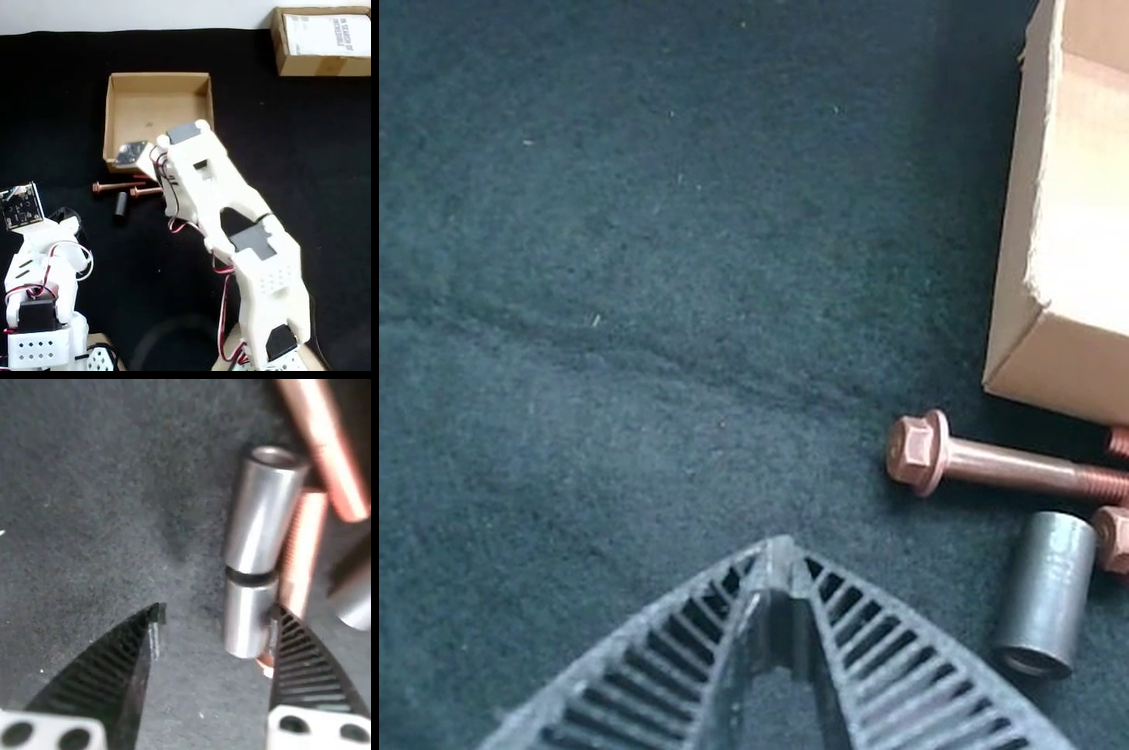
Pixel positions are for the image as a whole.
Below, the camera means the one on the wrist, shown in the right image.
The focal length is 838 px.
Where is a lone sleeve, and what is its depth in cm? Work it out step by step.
Pixel: (1044, 594)
Edges: (1027, 673), (1062, 514)
Span in pixels = √((1062 - 1027)² + (673 - 514)²) = 163 px
Actual span ≈ 3.5 cm
Distance = focal length · actual span / span in pixels = 838 · 3.5 / 163 = 18.0 cm
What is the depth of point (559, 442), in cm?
18.1
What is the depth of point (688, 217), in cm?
21.7
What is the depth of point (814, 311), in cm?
21.4
